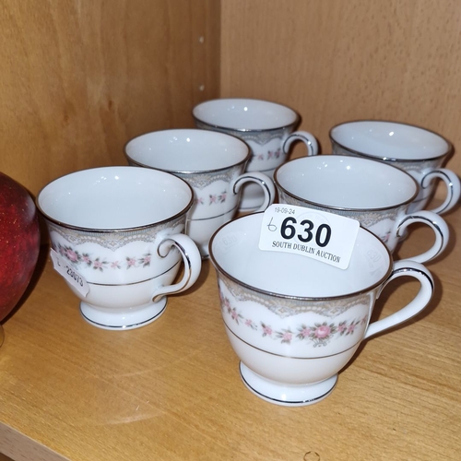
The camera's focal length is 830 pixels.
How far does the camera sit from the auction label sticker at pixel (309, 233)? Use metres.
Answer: 0.422 metres.
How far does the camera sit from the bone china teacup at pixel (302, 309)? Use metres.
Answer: 0.374 metres.
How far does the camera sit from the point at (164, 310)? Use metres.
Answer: 0.478 metres.
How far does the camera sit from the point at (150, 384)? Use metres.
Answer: 0.420 metres.
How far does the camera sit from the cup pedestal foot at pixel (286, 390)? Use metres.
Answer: 0.413 metres.
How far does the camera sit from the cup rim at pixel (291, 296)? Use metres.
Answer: 0.369 metres.
